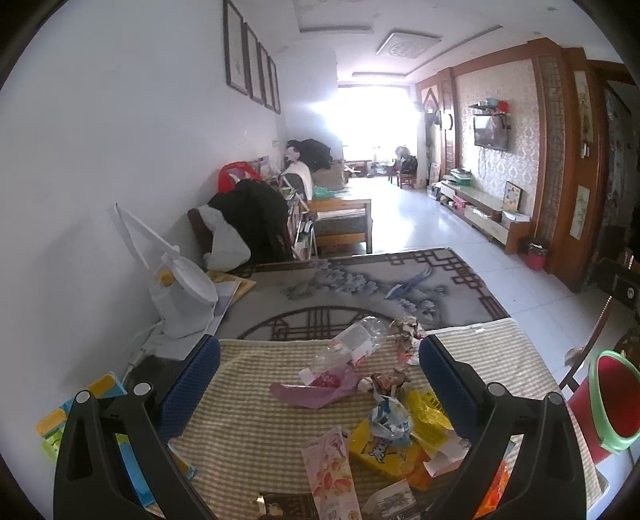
- lens-to-point [181, 406] distance: 0.07 m
- distance from camera to point [179, 453]: 0.26 m
- depth reading for point [363, 73]: 3.45 m
- line length point [390, 104] to point [363, 73]: 1.06 m
- true distance point [181, 406] to point [386, 122]: 5.63 m
- point [467, 118]/point [390, 104] closer to camera: Point [467, 118]
- depth separation point [508, 379] to point [386, 122]: 4.15 m
